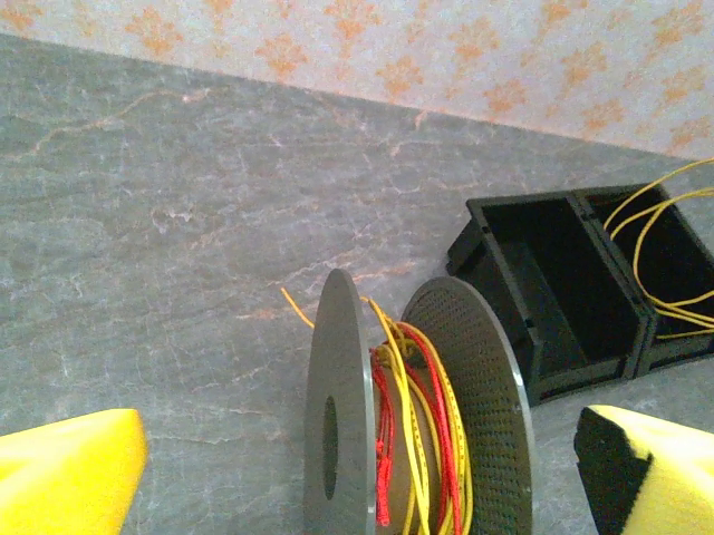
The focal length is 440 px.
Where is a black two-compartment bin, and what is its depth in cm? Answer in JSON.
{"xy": [529, 251], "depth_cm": 48.0}
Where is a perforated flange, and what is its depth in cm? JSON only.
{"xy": [466, 334], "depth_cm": 22.2}
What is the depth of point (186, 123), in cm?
47.6
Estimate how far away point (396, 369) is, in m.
0.211
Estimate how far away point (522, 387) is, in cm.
17.7
